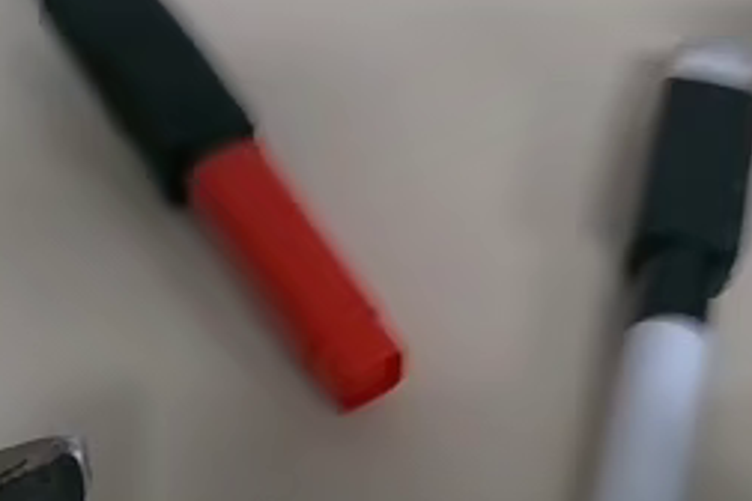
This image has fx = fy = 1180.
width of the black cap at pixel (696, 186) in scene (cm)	1
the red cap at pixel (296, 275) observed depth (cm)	12
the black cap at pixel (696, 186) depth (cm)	13
